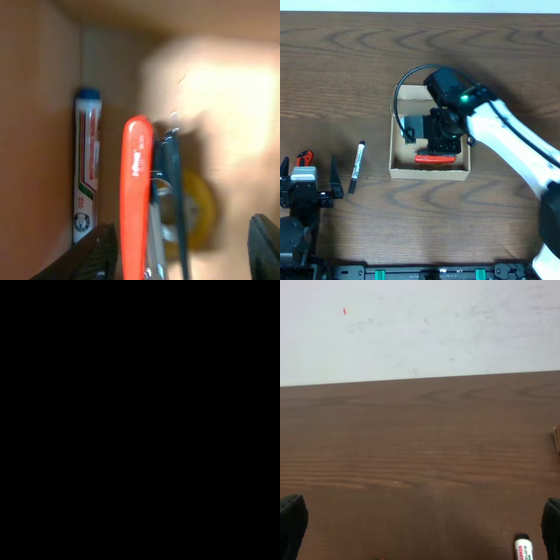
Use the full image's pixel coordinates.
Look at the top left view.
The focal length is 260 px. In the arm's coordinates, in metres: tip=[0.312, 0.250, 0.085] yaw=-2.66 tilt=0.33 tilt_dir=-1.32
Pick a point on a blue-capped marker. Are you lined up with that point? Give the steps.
Blue-capped marker: pixel (86, 174)
Where the gripper would land: (168, 180)
Error right in the image ≈ -0.053 m
Error up in the image ≈ 0.006 m
Image right, in the arm's axes = (cos(yaw), sin(yaw)) = (cos(-2.66), sin(-2.66)) = (-0.886, -0.463)
Image up, in the arm's axes = (-sin(yaw), cos(yaw)) = (0.463, -0.886)
Move = error right × image right + error up × image up = -0.053 × (-0.886, -0.463) + 0.006 × (0.463, -0.886) = (0.050, 0.019) m
Target = tip + move = (0.312, 0.250) + (0.050, 0.019) = (0.362, 0.269) m
Distance to move = √(0.050² + 0.019²) = 0.053 m
Lined up (within 0.02 m)? 0.053 ≥ 0.02, so no
